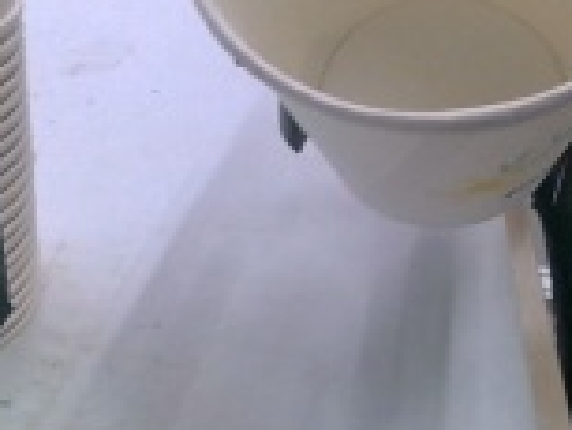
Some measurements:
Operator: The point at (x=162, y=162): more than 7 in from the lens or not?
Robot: Yes
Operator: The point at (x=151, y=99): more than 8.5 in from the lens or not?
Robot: Yes
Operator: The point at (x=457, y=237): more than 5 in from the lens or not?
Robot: Yes
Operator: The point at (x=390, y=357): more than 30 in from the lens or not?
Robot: No
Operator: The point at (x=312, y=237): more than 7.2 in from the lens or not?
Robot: Yes
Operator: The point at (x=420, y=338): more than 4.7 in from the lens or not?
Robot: Yes
